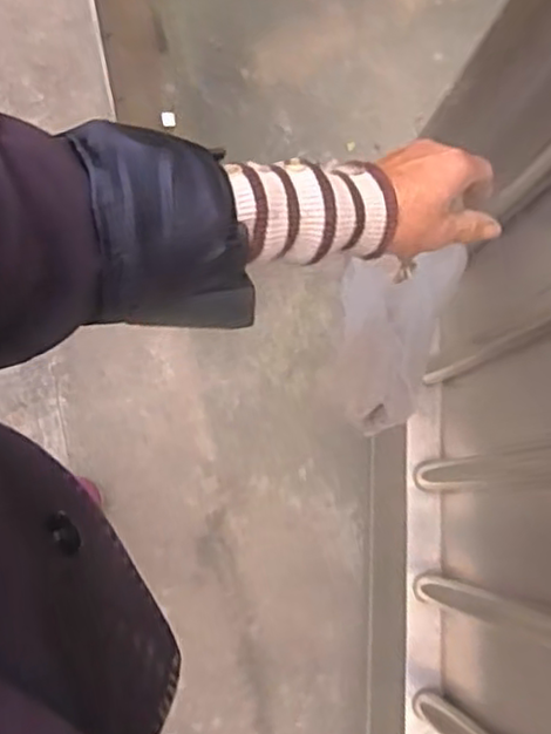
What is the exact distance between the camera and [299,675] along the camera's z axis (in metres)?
1.115

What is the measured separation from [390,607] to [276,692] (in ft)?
0.653

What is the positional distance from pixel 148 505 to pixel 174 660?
68.2 centimetres

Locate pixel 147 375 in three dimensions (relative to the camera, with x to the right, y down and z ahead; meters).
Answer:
(-0.195, 0.012, 1.159)

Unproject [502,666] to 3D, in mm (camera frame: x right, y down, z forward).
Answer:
(228, 306, 846)

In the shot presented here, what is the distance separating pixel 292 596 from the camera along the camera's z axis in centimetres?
116.4

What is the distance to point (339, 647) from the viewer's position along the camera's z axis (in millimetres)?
1147

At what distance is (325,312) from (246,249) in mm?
817

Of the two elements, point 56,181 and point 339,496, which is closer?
point 56,181

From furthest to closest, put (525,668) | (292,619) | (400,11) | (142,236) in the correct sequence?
(400,11) > (292,619) > (525,668) > (142,236)

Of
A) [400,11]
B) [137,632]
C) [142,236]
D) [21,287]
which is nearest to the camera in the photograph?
[21,287]

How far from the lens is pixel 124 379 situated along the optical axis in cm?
115.8

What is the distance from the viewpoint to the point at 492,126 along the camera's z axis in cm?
75.0

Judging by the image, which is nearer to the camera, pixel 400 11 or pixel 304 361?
pixel 304 361

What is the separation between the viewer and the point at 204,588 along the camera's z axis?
3.841ft

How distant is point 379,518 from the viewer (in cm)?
120.1

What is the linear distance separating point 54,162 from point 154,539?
91.3 cm

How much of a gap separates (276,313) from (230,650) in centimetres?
49.3

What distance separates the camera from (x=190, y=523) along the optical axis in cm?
118.7

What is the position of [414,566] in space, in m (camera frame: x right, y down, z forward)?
(0.156, 0.229, 0.936)

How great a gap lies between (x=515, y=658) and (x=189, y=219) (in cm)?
65.3

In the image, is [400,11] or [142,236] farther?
[400,11]

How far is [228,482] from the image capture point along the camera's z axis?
119.8cm
